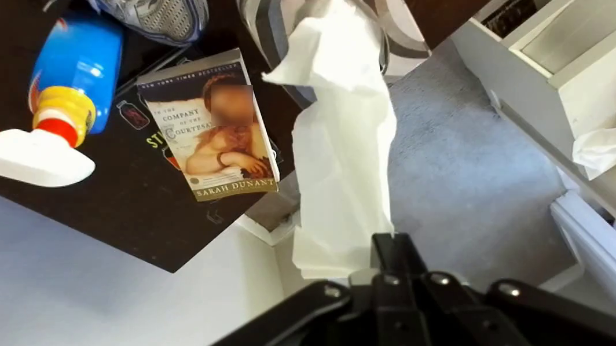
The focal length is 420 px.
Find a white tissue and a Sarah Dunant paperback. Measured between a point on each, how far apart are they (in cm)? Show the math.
White tissue: at (343, 168), depth ≈ 18.7 cm
Sarah Dunant paperback: at (210, 138), depth ≈ 58.3 cm
Offset across the image ≈ 17.8 cm
Depth offset = 58.3 − 18.7 = 39.6 cm
Distance = √(offset across the image² + depth offset²) = √(17.8² + 39.6²) = 43.4 cm
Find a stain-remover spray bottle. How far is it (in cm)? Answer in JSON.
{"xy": [89, 66], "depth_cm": 43.1}
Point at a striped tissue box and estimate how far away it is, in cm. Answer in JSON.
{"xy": [407, 42], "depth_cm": 33.8}
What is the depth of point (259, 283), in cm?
157.1
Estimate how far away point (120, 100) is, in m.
0.55
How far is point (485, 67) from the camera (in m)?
1.32
